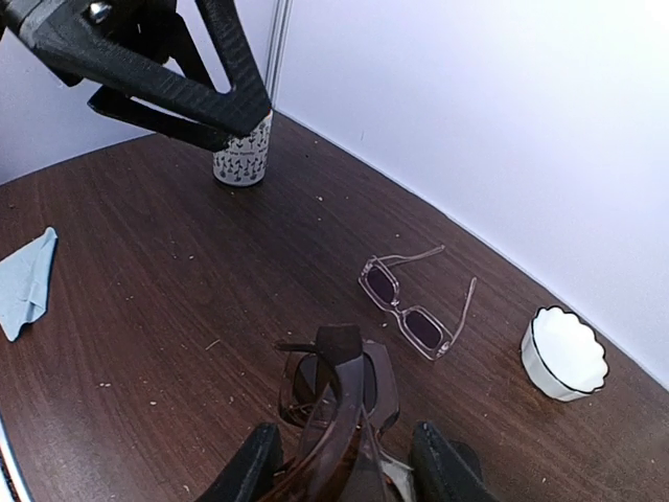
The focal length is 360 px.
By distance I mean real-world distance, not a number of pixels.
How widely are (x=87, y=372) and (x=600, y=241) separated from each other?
2.341 ft

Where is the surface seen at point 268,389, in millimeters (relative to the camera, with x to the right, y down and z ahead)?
(-68, 136, 318)

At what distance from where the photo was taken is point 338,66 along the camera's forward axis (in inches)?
27.45

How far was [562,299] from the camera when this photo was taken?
0.544 m

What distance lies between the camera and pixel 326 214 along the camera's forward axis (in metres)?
0.546

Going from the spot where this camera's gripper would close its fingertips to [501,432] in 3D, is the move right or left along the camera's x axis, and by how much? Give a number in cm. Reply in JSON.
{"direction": "right", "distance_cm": 17.6}

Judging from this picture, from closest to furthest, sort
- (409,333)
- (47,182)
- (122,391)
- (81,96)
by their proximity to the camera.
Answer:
(122,391), (409,333), (47,182), (81,96)

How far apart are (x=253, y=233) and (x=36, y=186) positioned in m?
0.407

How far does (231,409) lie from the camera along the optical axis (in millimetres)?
294

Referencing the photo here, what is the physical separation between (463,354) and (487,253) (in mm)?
233

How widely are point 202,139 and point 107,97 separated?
0.055 m

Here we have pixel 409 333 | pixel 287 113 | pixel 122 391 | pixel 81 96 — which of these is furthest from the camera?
pixel 287 113

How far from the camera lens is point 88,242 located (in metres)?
0.392

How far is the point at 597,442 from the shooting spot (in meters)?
0.324

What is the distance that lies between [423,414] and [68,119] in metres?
0.752

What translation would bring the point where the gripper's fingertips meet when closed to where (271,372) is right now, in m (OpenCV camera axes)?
(-0.069, 0.069, 0.241)

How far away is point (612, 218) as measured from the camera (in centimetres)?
44.5

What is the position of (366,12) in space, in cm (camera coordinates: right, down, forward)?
(5.4, -47.2, 60.1)

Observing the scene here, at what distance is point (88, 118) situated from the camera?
21.03 inches

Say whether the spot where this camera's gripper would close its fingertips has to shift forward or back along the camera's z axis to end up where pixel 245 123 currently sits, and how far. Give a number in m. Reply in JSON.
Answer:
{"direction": "forward", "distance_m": 0.019}

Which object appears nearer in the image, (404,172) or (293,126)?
(404,172)

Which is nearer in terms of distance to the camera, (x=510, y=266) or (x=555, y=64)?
(x=555, y=64)

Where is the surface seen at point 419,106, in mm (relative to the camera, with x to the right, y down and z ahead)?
(149, -263, 612)

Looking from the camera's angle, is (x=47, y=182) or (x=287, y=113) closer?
(x=47, y=182)

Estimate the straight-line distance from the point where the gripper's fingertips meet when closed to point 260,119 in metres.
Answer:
0.105

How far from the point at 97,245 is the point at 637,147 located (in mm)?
775

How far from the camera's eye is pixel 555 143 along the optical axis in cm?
47.4
